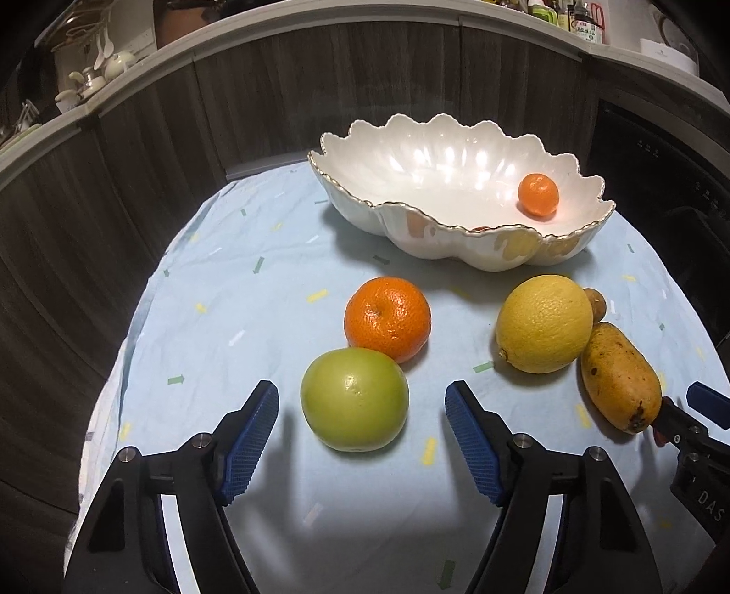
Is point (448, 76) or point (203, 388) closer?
point (203, 388)

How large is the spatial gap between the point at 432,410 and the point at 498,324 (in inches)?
2.23

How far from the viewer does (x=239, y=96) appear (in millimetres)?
465

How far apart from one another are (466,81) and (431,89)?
0.290ft

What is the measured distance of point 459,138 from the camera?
311 millimetres

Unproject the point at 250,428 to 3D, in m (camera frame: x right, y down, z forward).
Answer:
(-0.037, 0.042, 0.078)

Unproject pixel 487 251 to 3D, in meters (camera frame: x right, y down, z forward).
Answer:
(0.069, -0.026, 0.148)

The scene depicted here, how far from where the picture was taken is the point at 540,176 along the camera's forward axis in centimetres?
22.5

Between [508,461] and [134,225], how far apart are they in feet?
3.307

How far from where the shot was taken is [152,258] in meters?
0.753

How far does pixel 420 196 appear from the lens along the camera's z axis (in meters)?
0.279

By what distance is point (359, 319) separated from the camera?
0.457 feet

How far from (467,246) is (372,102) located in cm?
54.2

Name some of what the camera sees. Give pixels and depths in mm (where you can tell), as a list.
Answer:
- mango (620, 378)
- small orange (538, 195): 222 mm
- lemon (543, 322): 115 mm
- white scalloped bowl (456, 246): 155 mm
- green apple (354, 405): 98 mm

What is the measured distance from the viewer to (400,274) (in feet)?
0.659

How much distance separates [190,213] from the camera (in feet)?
2.189

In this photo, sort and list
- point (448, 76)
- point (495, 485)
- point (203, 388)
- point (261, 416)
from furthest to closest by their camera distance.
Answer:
point (448, 76), point (203, 388), point (261, 416), point (495, 485)

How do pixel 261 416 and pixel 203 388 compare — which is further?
pixel 203 388
